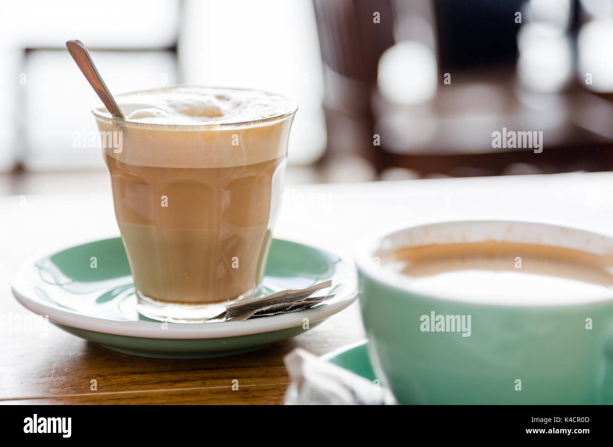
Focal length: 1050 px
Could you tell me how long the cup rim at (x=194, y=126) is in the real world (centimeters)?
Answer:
About 8.5 cm
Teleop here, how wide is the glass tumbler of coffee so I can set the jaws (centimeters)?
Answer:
About 7.3 cm
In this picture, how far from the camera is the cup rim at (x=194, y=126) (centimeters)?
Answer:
About 42.9 cm
